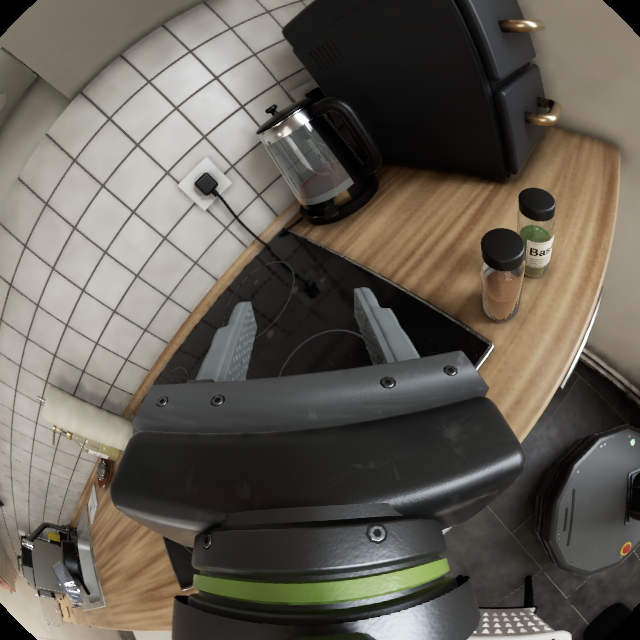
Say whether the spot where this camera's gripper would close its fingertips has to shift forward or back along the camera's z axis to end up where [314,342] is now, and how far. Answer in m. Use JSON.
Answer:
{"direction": "forward", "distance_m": 0.175}

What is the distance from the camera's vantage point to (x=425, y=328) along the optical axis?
0.863ft

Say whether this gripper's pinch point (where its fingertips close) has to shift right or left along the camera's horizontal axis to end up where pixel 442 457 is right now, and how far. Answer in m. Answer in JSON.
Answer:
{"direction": "right", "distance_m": 0.038}

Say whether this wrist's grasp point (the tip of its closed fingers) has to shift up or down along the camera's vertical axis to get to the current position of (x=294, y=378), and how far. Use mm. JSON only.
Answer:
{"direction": "down", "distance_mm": 25}

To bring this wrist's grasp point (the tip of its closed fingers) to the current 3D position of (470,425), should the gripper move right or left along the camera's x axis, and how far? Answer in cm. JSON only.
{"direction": "right", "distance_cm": 4.8}

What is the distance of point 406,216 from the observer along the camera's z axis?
1.220ft

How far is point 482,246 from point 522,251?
0.034 meters

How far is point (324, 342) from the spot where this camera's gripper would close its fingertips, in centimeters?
17.1

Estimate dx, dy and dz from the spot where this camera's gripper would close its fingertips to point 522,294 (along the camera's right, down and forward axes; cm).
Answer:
(23.0, -2.0, 5.5)

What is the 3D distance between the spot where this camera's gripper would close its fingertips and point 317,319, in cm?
19.3

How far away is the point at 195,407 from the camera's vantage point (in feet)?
0.222

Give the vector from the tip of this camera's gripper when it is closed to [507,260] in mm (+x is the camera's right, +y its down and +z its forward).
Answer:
(151, -37, -10)

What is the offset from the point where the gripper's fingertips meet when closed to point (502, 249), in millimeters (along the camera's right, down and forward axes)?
(152, -47, -4)

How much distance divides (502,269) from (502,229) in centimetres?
3.7

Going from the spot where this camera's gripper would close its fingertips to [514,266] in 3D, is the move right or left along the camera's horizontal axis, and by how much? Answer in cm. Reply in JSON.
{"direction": "right", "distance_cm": 16.0}

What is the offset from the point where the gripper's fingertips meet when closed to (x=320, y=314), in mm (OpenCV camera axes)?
(11, 0, 195)

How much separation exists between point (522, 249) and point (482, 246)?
1.34 inches

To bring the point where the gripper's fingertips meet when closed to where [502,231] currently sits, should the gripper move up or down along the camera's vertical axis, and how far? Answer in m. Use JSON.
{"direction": "up", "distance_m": 0.065}

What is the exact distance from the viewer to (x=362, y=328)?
0.473 ft

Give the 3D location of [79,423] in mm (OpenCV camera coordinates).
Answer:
(-574, 247, 386)
